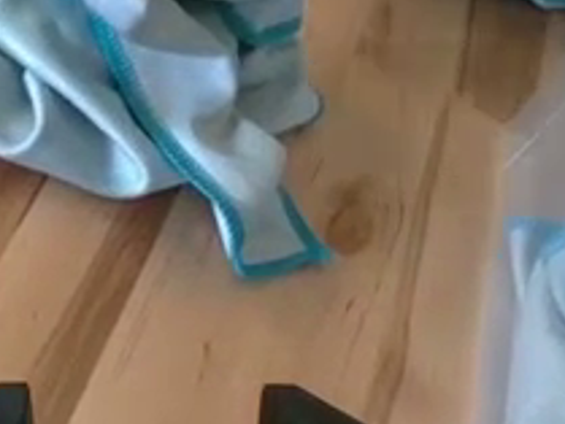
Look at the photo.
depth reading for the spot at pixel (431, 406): 32.1 cm
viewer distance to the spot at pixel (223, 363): 29.3 cm
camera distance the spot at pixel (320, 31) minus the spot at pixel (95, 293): 12.7 cm
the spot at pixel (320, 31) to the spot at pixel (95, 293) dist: 18.3 cm
